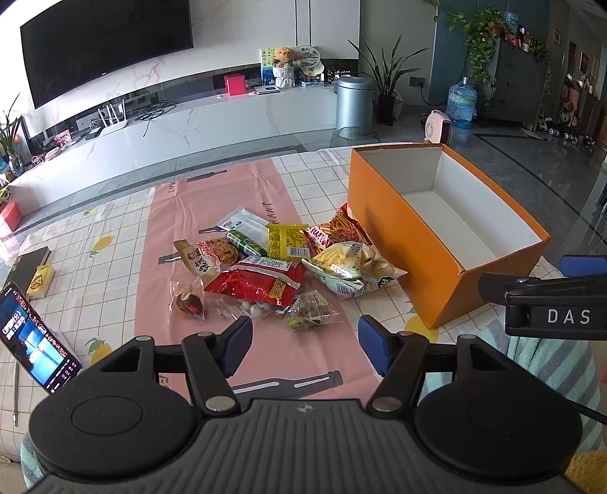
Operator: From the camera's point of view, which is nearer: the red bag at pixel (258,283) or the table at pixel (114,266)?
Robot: The red bag is the nearer one.
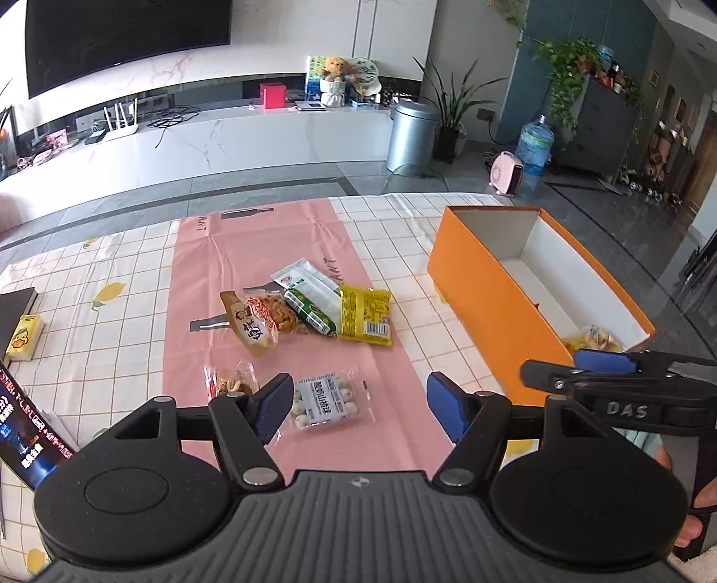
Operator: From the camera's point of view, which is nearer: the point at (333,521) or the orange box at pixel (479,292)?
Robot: The point at (333,521) is the nearer one.
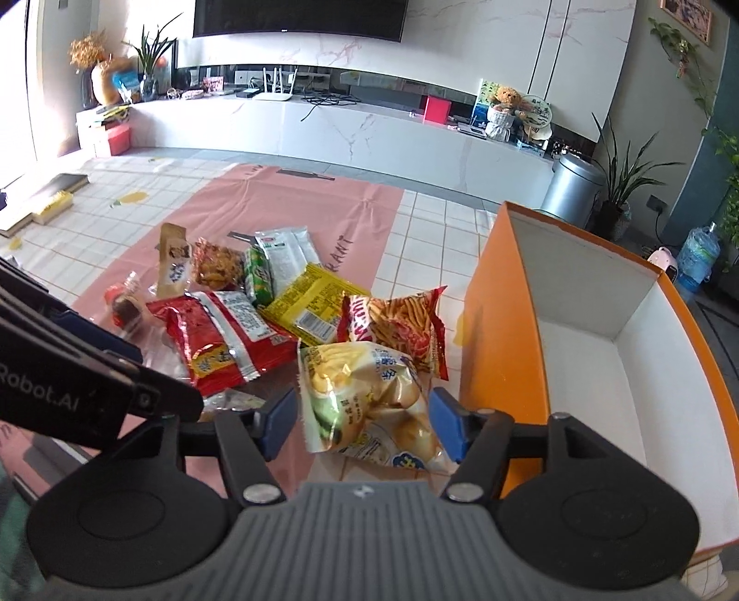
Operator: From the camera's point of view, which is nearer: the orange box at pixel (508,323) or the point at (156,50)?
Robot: The orange box at pixel (508,323) is the nearer one.
